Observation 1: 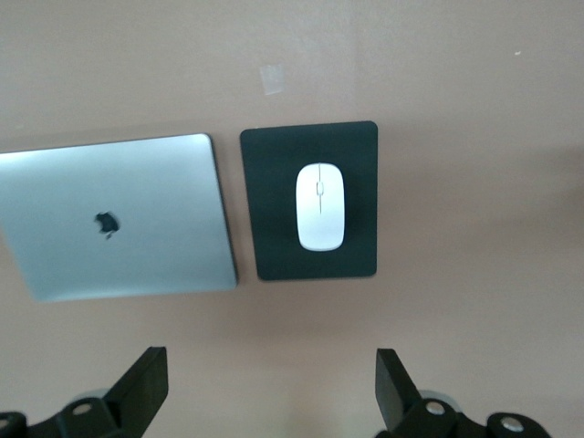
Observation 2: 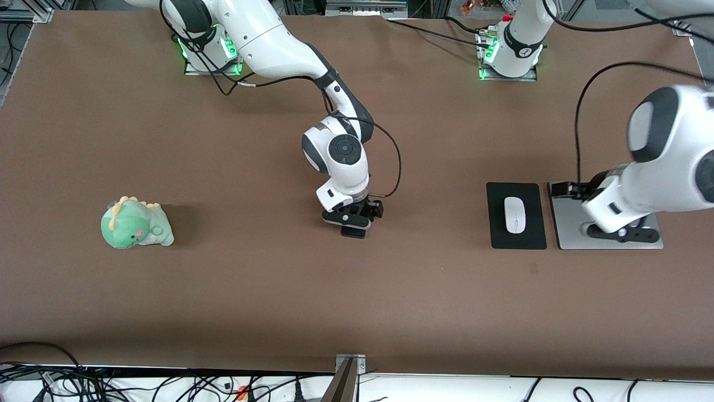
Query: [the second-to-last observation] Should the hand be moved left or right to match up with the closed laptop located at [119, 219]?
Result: left
